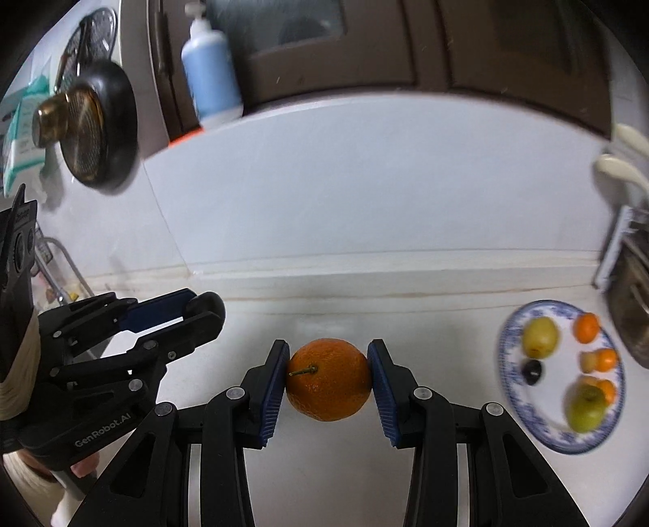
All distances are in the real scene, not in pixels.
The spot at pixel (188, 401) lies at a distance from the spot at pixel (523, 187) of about 46.6 centimeters.
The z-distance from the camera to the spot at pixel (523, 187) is 21.1 centimeters.
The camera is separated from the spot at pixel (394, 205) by 25.7 centimeters.
